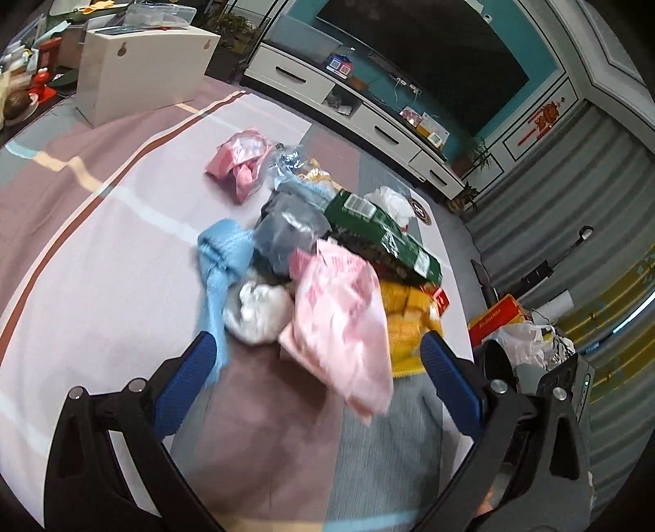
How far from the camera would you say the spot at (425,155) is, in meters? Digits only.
1.730
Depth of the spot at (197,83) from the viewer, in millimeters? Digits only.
276
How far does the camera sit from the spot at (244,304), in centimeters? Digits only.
16.6
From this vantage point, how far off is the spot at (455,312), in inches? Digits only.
14.7
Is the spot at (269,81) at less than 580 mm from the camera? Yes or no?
No.
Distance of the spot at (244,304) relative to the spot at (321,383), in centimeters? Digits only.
9.0
